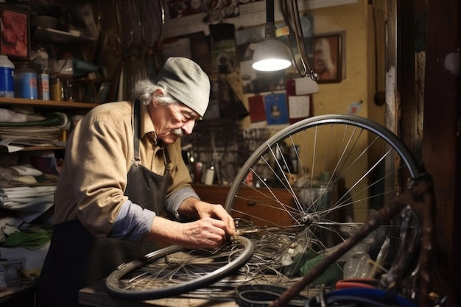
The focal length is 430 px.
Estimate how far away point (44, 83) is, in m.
3.141
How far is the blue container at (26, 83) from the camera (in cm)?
302.9
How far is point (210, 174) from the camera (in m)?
3.369
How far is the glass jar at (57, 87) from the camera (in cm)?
327.5
